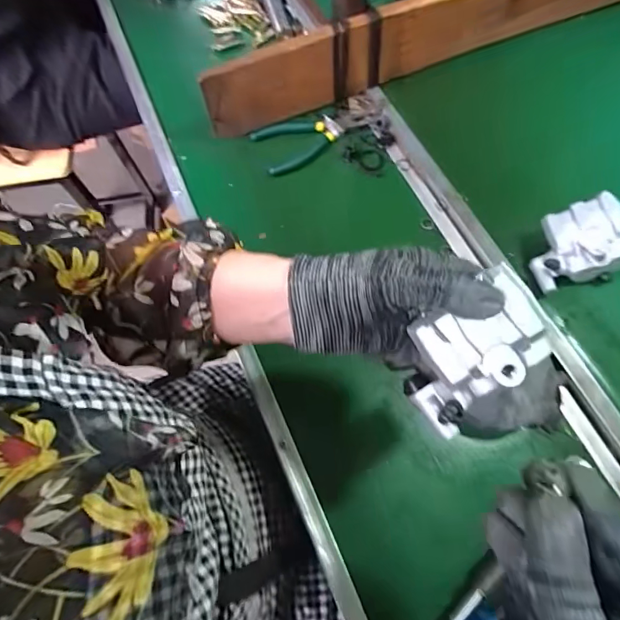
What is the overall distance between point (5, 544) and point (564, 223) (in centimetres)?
49.6

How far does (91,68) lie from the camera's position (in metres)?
0.790

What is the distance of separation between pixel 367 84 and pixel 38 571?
595 millimetres

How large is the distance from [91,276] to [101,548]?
15.1cm

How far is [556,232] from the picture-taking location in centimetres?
41.8

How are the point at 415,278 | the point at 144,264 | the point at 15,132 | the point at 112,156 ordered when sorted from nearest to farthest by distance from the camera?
the point at 415,278 < the point at 144,264 < the point at 15,132 < the point at 112,156

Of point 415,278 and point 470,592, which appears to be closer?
point 415,278

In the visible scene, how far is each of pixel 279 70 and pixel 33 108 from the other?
0.571 metres

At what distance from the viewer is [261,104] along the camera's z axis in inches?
20.19

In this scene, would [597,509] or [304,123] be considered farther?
[304,123]

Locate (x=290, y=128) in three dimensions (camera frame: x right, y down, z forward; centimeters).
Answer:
(-2.3, -23.5, 54.4)

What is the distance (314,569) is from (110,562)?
30.5 centimetres

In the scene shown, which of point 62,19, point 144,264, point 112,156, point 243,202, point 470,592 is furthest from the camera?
point 112,156

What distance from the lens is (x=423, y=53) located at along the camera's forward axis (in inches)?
21.93

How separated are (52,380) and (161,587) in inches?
4.81

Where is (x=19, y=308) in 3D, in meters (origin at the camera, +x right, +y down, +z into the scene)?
(-0.157, -0.001, 0.238)

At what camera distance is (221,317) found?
0.923ft

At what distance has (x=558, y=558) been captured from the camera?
169mm

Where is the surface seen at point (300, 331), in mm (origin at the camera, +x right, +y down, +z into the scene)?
(-5, 13, 254)

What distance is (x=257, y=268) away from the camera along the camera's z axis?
0.878 feet

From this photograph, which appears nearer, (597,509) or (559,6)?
(597,509)

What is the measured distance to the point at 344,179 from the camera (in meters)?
0.522

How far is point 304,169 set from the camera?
524 millimetres
